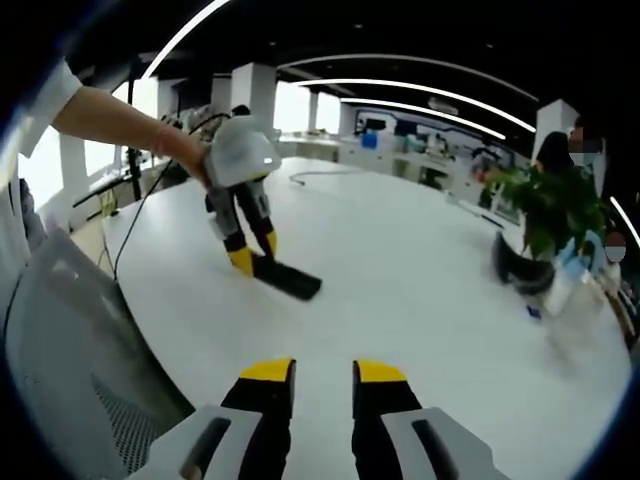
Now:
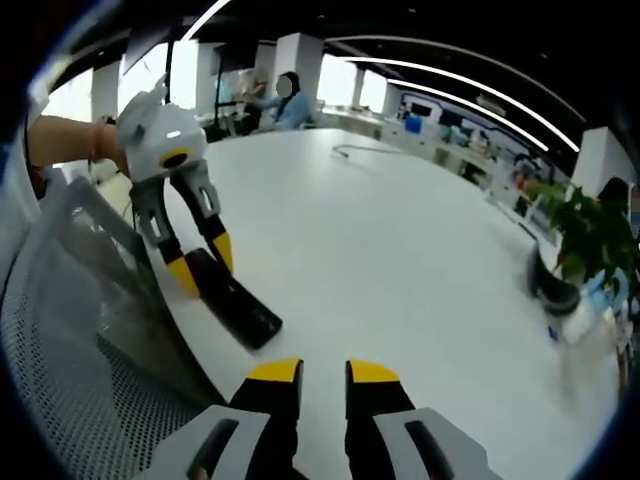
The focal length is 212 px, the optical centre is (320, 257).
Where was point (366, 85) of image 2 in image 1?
[320, 108]
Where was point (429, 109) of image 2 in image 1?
[384, 122]
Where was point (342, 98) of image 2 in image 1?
[298, 124]
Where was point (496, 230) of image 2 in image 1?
[460, 227]
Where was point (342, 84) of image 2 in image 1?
[297, 110]
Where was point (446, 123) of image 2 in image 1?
[402, 133]
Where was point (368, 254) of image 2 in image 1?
[332, 275]
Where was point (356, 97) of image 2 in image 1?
[312, 121]
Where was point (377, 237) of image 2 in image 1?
[339, 257]
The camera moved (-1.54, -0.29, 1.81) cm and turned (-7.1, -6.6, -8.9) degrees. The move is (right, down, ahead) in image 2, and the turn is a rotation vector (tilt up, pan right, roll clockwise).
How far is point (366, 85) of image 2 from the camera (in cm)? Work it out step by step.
In image 1: (320, 108)
Lens distortion: too large to triangulate
Estimated depth ≈ 397.3 cm
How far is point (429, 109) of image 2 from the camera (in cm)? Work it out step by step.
In image 1: (384, 122)
Lens distortion: too large to triangulate
Estimated depth ≈ 368.8 cm
